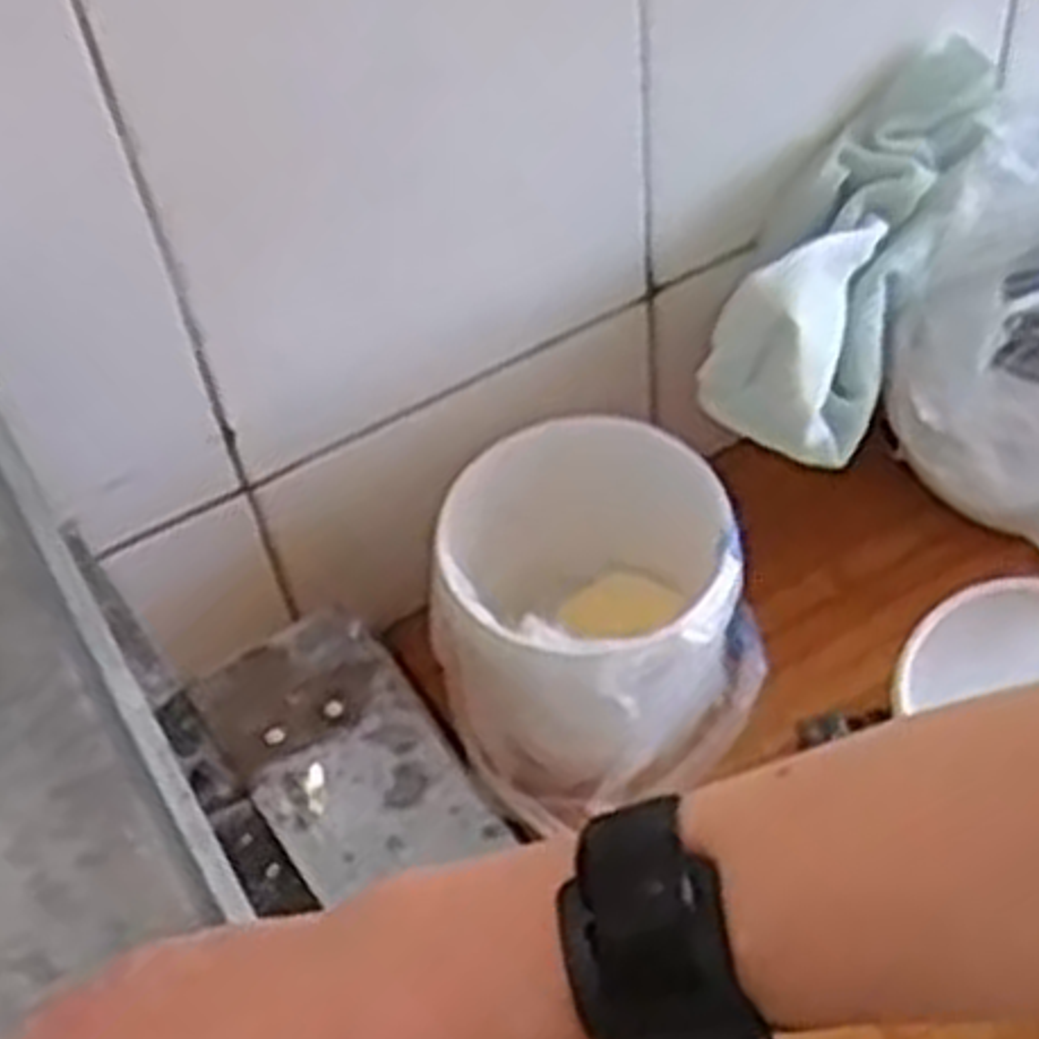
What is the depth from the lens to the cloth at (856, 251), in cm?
75.8
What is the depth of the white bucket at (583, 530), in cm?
77.5
